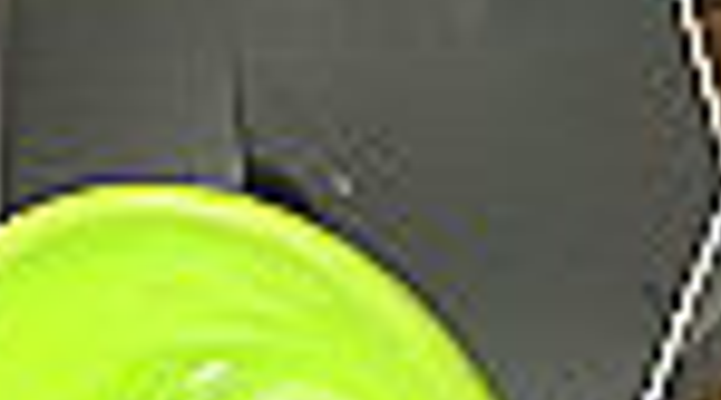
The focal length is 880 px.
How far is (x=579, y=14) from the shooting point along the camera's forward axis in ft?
1.384

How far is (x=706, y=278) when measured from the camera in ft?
1.246

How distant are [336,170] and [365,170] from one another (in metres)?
0.016

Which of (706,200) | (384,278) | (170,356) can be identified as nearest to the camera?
(384,278)

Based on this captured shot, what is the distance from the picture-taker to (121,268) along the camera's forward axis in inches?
5.73

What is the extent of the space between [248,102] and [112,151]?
0.101 m

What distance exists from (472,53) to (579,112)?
61 millimetres

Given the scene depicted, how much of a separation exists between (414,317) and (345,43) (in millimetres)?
338

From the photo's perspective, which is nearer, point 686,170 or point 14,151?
point 686,170

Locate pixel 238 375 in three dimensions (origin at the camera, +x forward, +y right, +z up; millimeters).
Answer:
(171, -23, -34)

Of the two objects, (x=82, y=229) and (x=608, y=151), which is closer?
(x=82, y=229)

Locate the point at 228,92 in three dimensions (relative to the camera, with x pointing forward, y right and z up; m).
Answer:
(0.498, -0.074, 0.061)

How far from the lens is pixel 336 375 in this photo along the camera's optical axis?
0.156 metres

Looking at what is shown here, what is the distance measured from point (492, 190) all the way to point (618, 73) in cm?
8.1

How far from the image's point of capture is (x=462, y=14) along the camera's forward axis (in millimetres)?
439

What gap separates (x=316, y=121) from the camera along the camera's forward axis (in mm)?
458

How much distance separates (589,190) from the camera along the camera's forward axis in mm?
409

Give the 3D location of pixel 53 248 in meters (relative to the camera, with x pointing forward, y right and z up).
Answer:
(0.141, -0.049, -0.008)

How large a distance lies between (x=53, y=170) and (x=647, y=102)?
34.0 cm

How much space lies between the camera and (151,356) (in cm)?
16.6

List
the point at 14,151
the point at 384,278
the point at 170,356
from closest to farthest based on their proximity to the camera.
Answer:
the point at 384,278
the point at 170,356
the point at 14,151

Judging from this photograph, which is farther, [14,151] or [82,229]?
[14,151]

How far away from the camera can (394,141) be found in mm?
445
